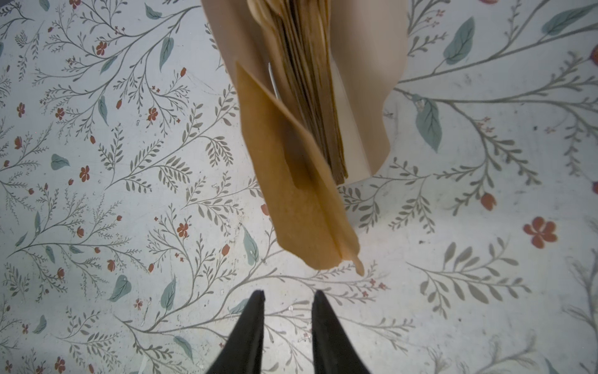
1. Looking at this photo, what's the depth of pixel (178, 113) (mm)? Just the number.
204
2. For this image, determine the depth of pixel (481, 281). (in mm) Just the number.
136
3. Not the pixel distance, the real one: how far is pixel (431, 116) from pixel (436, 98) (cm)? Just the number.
1.2
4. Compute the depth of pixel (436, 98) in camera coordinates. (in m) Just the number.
0.146
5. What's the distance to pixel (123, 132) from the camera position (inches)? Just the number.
8.7
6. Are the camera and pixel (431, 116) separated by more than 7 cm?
yes
